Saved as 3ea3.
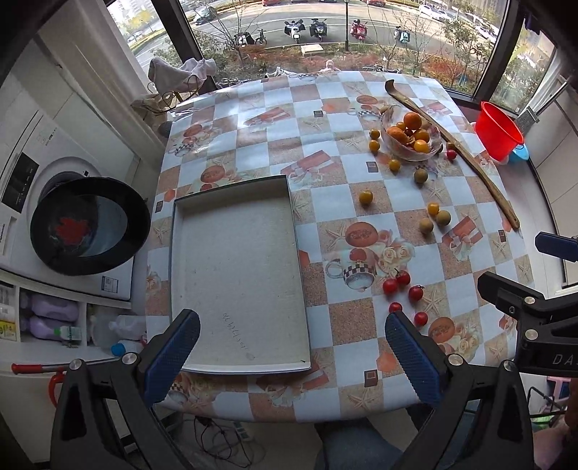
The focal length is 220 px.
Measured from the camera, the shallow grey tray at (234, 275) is thirty-four centimetres away.
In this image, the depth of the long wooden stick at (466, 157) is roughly thirty-four centimetres.
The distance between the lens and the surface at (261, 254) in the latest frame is thirty-four centimetres.
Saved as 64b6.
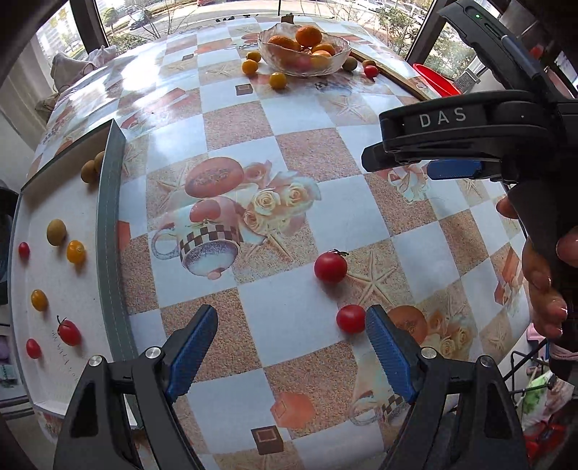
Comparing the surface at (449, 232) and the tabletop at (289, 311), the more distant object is the surface at (449, 232).
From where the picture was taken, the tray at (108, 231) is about fourteen centimetres away.
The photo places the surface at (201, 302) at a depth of fifteen centimetres.
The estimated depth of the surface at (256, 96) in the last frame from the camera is twenty-one centimetres.
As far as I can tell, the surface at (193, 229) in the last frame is seventeen centimetres from the camera.
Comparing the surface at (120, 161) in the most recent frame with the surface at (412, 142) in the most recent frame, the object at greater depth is the surface at (120, 161) in the most recent frame.
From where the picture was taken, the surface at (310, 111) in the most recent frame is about twenty-one centimetres away.
